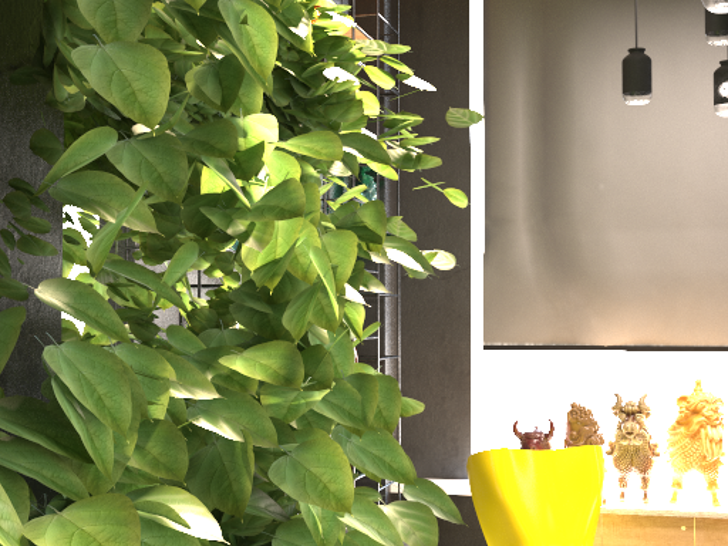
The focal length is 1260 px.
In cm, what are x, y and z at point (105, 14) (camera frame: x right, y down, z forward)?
(-20, -20, 99)

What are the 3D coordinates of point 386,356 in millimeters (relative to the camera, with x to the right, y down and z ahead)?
(122, 462, 7000)

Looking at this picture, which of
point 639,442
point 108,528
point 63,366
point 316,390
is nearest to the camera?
point 108,528

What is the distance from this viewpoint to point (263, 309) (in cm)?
124

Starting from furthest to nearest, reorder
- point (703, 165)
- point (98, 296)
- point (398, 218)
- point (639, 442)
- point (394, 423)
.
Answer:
point (703, 165), point (639, 442), point (398, 218), point (394, 423), point (98, 296)

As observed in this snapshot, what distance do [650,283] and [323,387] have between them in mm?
6084

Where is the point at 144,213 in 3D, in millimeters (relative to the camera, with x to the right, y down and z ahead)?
(-156, -42, 889)

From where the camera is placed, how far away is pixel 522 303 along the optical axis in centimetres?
715

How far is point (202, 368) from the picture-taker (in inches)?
40.1

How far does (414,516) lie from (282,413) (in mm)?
174

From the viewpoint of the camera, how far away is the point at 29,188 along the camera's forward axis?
1.18m

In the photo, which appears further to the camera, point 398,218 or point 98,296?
point 398,218

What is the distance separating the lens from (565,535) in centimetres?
573

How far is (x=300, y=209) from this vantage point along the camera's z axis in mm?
1032

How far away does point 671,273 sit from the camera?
22.8 feet

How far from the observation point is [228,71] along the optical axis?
120 centimetres

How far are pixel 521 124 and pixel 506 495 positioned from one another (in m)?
2.39

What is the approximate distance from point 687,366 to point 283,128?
237 inches

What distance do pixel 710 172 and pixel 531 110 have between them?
105cm

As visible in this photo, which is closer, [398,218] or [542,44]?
[398,218]

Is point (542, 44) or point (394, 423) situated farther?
point (542, 44)

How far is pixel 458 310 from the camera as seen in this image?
7242 mm

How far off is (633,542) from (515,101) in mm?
2529
